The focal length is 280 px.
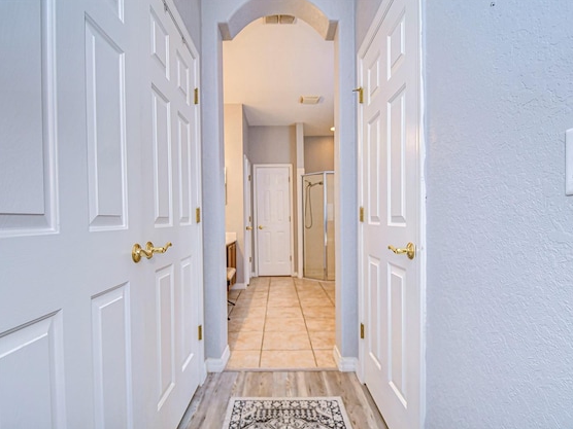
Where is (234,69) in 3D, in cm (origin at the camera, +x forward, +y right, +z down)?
(309, -59, -164)

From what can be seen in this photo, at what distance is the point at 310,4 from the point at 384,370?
2205mm

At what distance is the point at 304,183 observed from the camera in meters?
4.94

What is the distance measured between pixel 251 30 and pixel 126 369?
270 centimetres

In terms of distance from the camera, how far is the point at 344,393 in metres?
1.62

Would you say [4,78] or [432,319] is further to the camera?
[432,319]

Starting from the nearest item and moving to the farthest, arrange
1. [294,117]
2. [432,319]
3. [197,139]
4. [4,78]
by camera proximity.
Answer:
1. [4,78]
2. [432,319]
3. [197,139]
4. [294,117]

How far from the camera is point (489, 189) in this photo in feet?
2.37

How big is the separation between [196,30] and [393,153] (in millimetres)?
1420

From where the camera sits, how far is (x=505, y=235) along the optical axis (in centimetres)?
67

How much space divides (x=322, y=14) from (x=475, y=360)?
204cm

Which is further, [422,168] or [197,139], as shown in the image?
[197,139]

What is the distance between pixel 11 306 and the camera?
0.49 meters

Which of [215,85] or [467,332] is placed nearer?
[467,332]

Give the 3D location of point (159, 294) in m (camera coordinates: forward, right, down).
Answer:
(1.14, -0.53, 0.33)

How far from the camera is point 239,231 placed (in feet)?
14.1

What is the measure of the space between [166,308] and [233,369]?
0.91m

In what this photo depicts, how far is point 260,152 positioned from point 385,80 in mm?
3797

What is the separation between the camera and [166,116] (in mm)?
1222

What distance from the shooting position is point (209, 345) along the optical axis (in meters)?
1.84

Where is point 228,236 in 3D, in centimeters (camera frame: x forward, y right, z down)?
(398, -85, 31)

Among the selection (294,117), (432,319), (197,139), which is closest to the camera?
(432,319)

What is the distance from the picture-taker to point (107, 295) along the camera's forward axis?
0.77 meters
